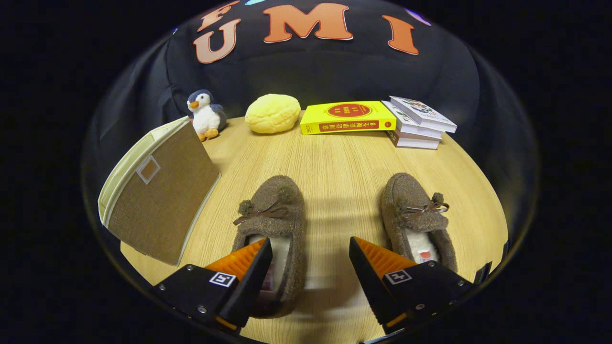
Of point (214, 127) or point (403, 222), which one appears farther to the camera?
point (214, 127)

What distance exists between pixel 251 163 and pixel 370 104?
1.428 ft

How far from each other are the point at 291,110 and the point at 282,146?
0.407ft

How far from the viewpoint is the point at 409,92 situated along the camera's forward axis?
0.499 meters

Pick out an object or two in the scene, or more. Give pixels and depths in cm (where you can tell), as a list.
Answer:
- closed storage box [159, 190]
- desk [334, 157]: 35.7 cm
- penguin toy [205, 114]: 42.6 cm

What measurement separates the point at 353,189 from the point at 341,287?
0.634ft

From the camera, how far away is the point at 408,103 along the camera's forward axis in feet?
1.409

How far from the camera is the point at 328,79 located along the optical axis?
20.51 inches

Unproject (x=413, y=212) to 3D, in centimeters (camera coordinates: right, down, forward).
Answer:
(12.0, 4.6, 15.2)

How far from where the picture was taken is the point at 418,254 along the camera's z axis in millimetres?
133

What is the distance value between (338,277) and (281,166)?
27.5cm

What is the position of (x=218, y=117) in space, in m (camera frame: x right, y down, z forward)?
(-0.340, -0.255, 0.467)

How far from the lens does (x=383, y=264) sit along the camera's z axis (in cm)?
8.8

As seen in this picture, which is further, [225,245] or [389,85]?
[389,85]

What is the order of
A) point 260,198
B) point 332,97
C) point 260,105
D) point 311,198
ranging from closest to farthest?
point 260,198 < point 311,198 < point 260,105 < point 332,97

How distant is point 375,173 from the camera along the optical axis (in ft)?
1.009

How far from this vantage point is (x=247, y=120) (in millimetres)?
399

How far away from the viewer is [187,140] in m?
0.211
